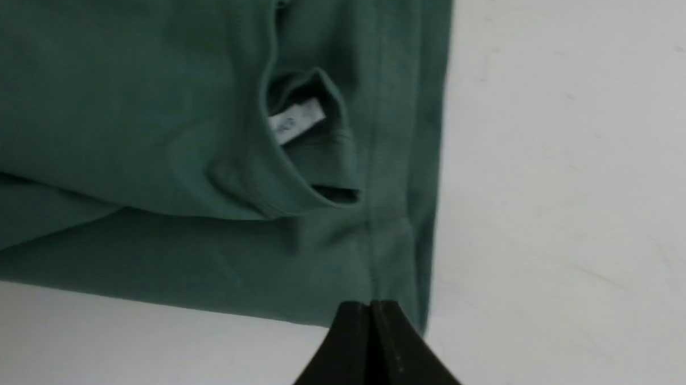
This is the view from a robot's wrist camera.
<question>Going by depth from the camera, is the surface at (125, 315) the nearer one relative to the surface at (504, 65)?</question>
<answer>No.</answer>
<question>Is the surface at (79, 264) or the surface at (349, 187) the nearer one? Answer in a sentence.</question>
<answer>Between the surface at (79, 264) and the surface at (349, 187), the one closer to the camera is the surface at (349, 187).</answer>
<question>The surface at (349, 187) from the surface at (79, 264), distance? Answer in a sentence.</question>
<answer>The distance separating the surface at (349, 187) and the surface at (79, 264) is roughly 0.174 m.</answer>
